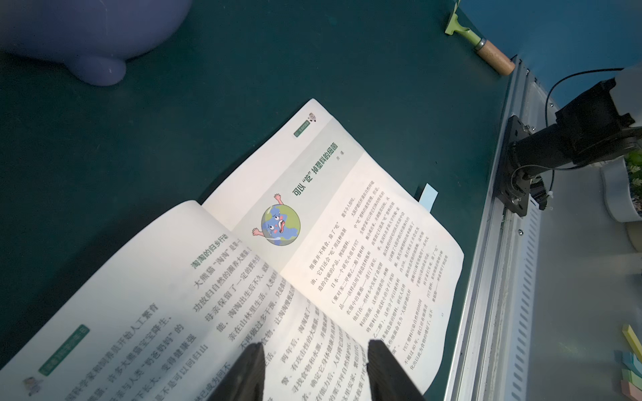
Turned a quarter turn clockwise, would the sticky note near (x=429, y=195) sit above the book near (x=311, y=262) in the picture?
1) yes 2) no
2
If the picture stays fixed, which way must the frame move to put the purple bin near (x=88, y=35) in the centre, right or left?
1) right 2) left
2
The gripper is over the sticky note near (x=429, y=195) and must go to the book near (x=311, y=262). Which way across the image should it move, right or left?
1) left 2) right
1
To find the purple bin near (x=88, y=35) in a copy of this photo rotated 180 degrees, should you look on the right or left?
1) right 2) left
1
